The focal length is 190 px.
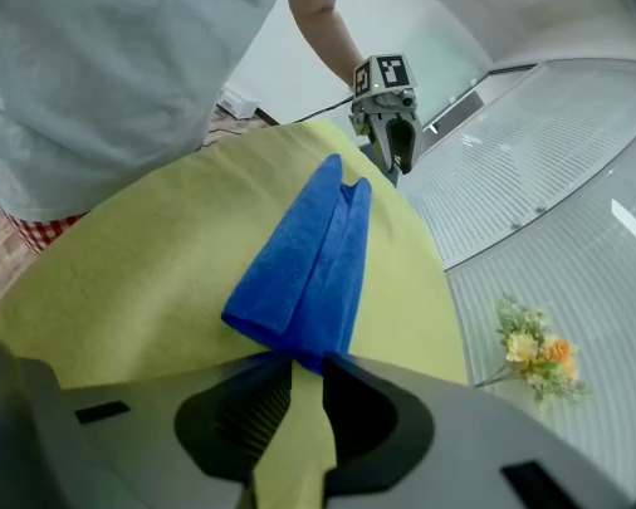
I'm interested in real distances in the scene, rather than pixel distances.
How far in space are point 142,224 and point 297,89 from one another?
2.632m

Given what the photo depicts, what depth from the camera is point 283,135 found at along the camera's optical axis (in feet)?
0.890

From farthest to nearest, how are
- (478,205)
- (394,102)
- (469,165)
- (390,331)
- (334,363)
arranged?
(469,165), (478,205), (394,102), (390,331), (334,363)

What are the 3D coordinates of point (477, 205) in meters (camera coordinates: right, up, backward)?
(0.626, 0.193, -0.620)

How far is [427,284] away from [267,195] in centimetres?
36.3

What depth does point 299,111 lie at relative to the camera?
2.019 metres

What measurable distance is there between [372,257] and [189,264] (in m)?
0.217

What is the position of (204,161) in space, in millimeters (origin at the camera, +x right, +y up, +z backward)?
(-98, 82, -140)

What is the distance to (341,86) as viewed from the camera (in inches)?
68.10

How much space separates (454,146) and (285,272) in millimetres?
1471

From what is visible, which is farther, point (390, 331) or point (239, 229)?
point (390, 331)

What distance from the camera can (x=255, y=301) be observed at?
0.101 m

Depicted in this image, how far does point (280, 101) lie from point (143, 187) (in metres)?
2.667

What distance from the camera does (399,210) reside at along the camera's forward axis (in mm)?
510

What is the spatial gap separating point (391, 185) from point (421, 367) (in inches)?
23.24

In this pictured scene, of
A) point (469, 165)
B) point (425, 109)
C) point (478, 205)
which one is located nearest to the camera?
point (478, 205)

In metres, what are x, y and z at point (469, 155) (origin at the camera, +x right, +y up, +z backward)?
(0.841, 0.547, -0.834)

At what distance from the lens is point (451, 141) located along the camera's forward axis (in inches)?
42.20

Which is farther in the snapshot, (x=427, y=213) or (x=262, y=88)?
(x=262, y=88)

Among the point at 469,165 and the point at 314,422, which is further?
the point at 469,165

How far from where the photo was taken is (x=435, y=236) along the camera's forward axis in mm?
720

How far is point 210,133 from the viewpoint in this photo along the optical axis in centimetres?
141.1

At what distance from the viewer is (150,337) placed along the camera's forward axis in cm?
6.7
